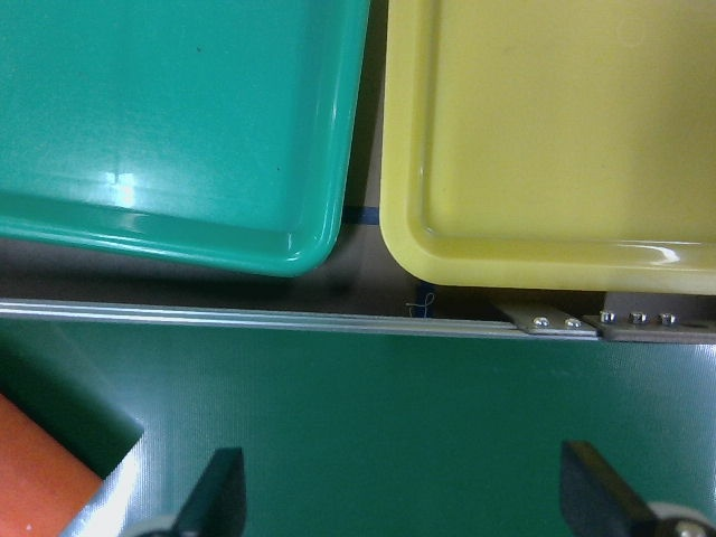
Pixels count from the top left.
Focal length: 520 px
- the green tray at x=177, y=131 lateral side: left
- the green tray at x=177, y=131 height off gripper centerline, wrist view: up: 11.8 centimetres
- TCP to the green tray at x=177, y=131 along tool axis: 13.5 centimetres
